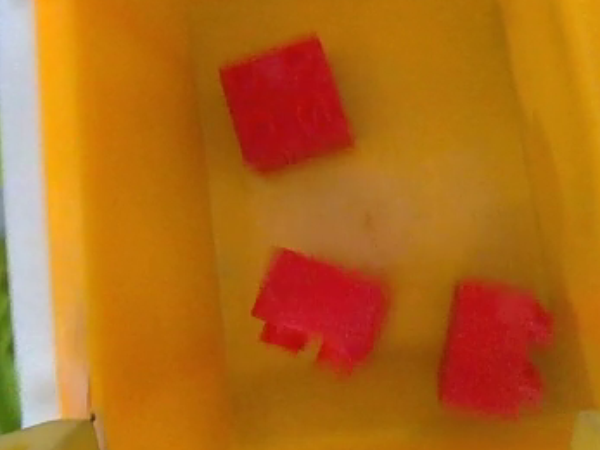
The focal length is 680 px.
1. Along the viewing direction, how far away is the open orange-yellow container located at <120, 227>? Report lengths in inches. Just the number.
6.1
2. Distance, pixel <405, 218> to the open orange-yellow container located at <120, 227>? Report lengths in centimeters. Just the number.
8.8
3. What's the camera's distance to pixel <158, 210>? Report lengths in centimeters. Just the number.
17.6
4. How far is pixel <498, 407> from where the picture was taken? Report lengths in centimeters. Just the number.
16.5
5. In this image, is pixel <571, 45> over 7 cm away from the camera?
yep
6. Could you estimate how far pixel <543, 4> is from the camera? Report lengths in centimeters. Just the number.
14.4
